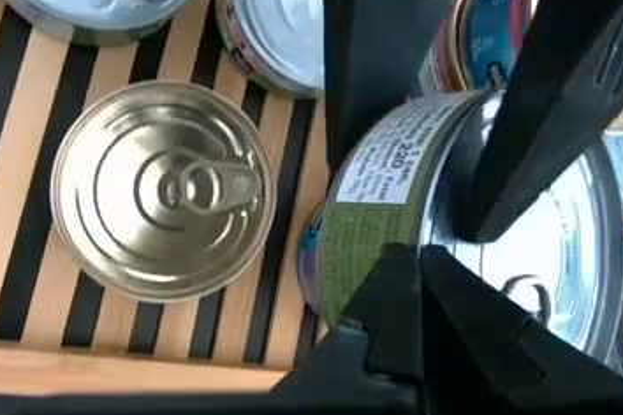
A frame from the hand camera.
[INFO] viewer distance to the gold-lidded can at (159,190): 23.1cm.
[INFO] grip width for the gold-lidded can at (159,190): 8.8cm.
